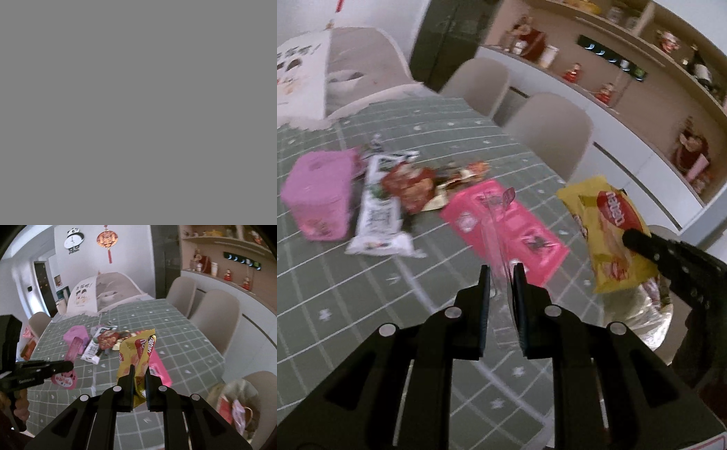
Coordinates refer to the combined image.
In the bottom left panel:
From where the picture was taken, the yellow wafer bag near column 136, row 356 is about 145 mm away.
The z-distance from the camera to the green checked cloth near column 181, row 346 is 362 mm.
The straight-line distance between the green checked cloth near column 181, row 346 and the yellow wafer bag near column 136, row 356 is 267 mm.
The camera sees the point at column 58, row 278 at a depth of 2711 mm.
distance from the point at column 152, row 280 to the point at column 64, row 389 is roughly 2254 mm
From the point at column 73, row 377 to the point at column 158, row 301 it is 669 mm.
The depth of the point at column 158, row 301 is 682 mm.
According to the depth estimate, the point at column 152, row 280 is 1941 mm from the camera.
